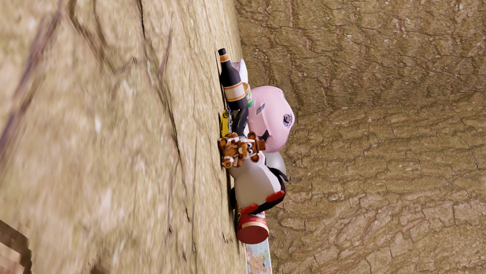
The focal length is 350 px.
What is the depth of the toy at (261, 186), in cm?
92.4
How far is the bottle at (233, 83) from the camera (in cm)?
103.4
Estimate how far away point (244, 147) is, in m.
0.808
